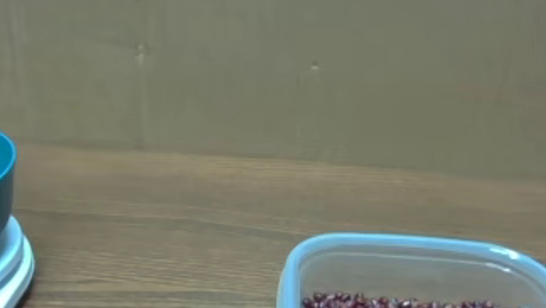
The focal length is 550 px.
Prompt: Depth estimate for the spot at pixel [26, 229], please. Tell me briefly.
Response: 18.3 in or so.

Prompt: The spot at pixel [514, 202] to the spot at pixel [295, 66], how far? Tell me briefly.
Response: It comes to 10.4 in.

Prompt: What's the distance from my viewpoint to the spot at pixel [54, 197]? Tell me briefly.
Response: Approximately 20.5 in.

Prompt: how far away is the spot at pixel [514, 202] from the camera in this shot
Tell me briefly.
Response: The camera is 22.2 in from the spot at pixel [514, 202].

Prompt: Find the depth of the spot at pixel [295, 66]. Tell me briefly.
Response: 23.4 in.

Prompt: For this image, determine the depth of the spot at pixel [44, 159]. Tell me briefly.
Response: The depth is 23.7 in.

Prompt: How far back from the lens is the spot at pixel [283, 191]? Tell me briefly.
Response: I'd say 22.0 in.

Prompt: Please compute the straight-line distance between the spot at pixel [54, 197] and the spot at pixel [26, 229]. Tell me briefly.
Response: Around 2.4 in, point to point.

